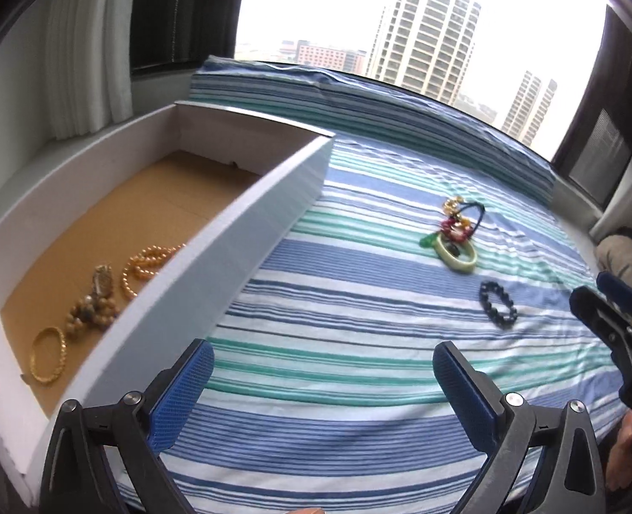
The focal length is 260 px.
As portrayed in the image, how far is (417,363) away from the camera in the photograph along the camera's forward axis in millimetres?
241

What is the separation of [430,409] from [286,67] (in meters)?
0.780

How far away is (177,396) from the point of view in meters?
0.073

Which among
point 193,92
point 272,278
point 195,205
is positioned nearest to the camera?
point 272,278

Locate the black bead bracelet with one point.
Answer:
(497,304)

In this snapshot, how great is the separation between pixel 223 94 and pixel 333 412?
28.47 inches

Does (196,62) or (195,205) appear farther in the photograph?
(196,62)

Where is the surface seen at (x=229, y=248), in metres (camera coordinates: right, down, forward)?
(-0.069, -0.007, 0.200)

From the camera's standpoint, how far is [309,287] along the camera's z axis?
0.282m

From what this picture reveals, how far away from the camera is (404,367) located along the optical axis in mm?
236

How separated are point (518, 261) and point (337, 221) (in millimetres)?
360

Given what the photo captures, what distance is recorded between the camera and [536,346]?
0.894 feet

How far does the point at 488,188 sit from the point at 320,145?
1.797ft

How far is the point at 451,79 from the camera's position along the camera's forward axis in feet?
2.054

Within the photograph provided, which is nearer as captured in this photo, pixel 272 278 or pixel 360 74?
pixel 272 278

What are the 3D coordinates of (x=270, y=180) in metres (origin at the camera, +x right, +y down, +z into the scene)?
(-0.042, -0.071, 0.232)

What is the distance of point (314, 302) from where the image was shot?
0.890 ft

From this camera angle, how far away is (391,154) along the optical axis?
0.570 m
